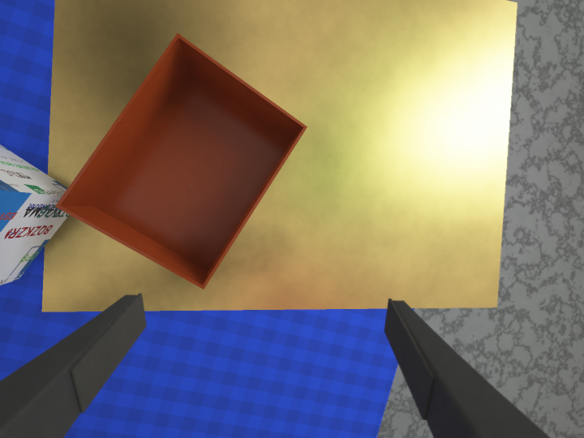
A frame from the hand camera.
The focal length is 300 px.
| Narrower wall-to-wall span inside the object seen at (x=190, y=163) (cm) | 10.2 |
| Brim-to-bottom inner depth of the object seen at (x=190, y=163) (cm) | 4.7 |
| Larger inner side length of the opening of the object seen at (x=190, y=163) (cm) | 13.3 |
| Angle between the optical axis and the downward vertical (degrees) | 11 |
